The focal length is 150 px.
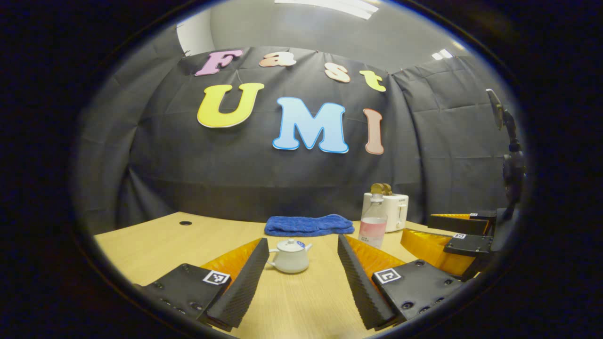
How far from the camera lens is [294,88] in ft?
2.402

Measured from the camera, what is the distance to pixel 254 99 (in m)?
0.681

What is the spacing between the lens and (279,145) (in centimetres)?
69.1

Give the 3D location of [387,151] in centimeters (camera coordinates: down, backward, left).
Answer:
(-15.9, -80.2, -52.6)

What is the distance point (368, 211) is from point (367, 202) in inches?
15.87

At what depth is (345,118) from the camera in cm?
76.4

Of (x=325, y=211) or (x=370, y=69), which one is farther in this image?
(x=370, y=69)

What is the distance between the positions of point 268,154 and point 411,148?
2.832 feet

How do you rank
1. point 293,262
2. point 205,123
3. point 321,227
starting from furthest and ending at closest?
point 205,123 → point 321,227 → point 293,262

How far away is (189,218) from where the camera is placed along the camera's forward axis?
1.768 feet

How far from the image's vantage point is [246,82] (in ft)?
2.251

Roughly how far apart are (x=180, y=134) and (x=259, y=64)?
70.1 centimetres

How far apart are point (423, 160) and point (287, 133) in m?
0.838

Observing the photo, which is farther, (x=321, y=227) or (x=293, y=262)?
(x=321, y=227)

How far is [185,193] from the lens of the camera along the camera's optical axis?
0.591 meters

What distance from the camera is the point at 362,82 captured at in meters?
0.821

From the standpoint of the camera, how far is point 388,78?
2.861ft

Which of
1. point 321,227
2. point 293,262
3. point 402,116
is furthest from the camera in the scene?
point 402,116

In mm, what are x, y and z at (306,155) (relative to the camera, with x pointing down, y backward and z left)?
(-104, -712, -25)

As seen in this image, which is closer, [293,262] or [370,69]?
[293,262]

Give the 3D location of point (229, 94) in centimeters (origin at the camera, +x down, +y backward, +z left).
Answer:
(-51.0, -66.1, 40.4)

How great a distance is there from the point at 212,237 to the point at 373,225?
49.2cm

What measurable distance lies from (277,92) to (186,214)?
35.09 inches
